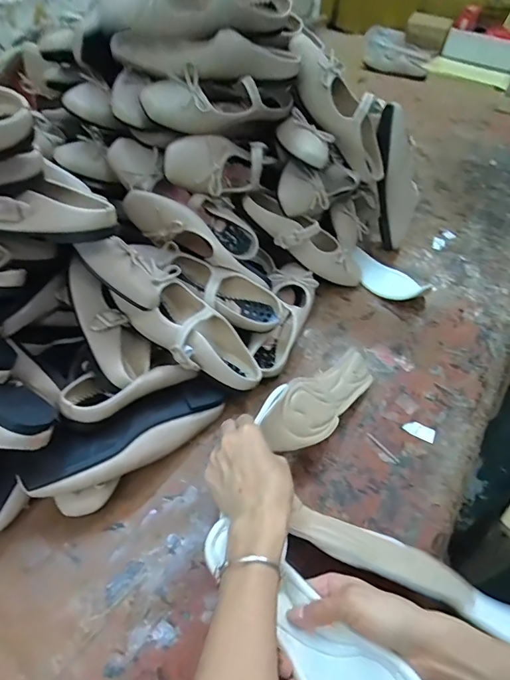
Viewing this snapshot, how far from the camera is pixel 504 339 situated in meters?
0.671

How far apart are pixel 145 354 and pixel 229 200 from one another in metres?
0.270

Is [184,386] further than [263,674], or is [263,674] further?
[184,386]

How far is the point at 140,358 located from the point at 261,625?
332mm

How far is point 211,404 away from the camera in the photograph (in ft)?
1.731

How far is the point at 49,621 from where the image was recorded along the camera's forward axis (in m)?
0.398

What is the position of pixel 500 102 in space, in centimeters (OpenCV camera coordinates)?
(78.6, -76.0, 137.2)

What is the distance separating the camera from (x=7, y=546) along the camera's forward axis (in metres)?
0.438

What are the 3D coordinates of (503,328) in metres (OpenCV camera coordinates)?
(0.397, -0.019, 0.686)

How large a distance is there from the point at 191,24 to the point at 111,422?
474mm

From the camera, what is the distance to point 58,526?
454mm

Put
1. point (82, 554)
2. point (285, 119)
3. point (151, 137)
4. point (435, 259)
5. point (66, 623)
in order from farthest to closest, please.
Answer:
1. point (435, 259)
2. point (285, 119)
3. point (151, 137)
4. point (82, 554)
5. point (66, 623)

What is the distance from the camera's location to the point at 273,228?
667mm

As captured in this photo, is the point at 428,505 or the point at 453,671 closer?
the point at 453,671

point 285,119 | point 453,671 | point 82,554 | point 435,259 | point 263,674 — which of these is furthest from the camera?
point 435,259

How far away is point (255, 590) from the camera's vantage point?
31.1cm

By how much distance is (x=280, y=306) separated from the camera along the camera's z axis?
0.635 meters

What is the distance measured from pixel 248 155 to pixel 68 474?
479 millimetres

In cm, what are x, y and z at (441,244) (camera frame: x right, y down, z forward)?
(36.4, -18.7, 83.7)

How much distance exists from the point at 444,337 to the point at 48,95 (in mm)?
791

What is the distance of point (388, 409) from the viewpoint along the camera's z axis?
0.580 metres

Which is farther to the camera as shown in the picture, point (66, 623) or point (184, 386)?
point (184, 386)

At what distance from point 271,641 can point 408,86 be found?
6.157 ft
